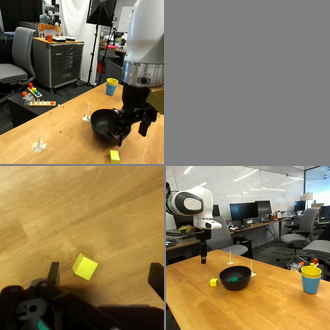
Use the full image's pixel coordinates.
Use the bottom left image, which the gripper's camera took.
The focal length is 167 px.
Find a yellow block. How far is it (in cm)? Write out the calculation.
Position in the image: (86, 268)
Endpoints: (75, 261), (93, 272)
Span in the image = sqrt((93 - 75)^2 + (272 - 261)^2) = 21 px
True span ≈ 3.8 cm
Depth = focal length * true span / span in the image = 167 * 3.8 / 21 = 30.2 cm
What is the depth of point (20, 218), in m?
0.30
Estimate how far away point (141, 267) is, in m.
0.32
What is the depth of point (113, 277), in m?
0.32
